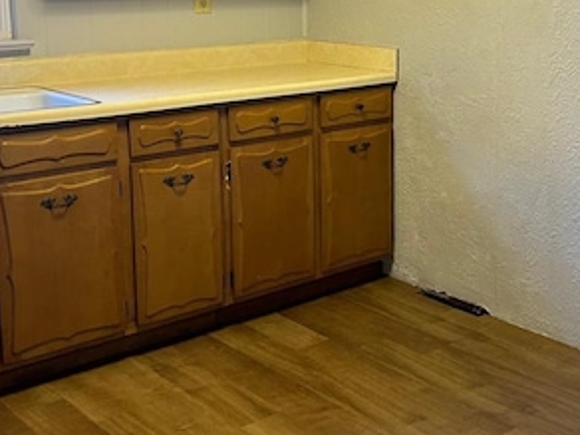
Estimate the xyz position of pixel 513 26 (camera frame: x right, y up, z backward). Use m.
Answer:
(0.81, 0.69, -3.25)

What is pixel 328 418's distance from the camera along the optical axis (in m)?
2.91

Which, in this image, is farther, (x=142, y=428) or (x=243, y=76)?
(x=243, y=76)

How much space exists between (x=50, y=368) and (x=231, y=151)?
0.93m

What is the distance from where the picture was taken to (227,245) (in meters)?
3.50

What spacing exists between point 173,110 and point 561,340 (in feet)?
5.29

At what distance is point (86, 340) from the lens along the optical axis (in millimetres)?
3257

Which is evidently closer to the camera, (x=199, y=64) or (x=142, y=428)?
(x=142, y=428)

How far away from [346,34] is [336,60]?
0.13m

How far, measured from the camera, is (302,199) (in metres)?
3.67

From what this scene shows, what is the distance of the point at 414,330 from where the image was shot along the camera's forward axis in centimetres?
351

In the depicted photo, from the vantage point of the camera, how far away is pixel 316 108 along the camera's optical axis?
3615 mm

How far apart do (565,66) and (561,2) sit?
0.22 meters

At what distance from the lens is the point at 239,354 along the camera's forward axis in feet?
11.1

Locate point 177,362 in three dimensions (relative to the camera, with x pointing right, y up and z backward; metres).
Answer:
(-0.38, -0.49, -3.36)

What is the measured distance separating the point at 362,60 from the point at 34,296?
5.46 feet

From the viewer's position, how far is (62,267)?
3.14m

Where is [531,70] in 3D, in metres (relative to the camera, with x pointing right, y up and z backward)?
(0.87, 0.53, -3.23)

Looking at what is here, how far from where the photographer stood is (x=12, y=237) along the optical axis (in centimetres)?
302

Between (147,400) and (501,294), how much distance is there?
1.36 m
